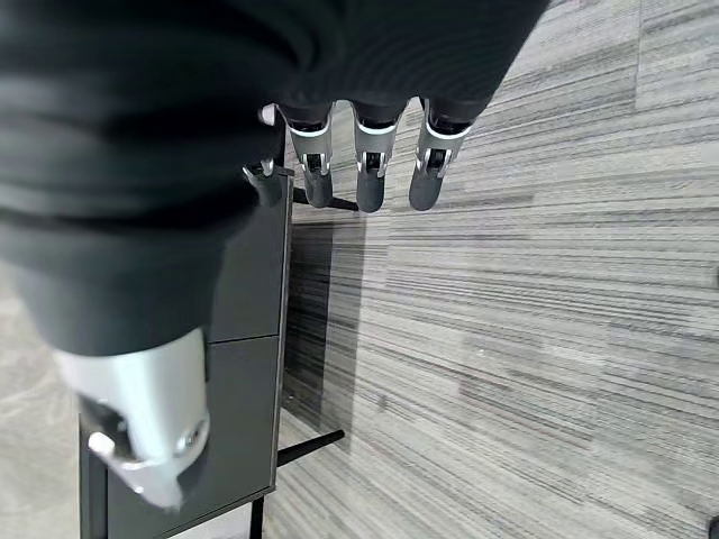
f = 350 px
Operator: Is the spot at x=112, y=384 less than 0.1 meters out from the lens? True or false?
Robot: true
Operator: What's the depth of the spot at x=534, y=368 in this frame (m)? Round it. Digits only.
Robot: 0.63
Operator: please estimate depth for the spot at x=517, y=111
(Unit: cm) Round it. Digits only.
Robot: 65
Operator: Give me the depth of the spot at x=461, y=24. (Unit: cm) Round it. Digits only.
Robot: 6
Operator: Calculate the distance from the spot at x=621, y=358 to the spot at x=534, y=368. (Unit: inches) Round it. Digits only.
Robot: 5
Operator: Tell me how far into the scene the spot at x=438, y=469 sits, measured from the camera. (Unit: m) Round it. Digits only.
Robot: 0.78
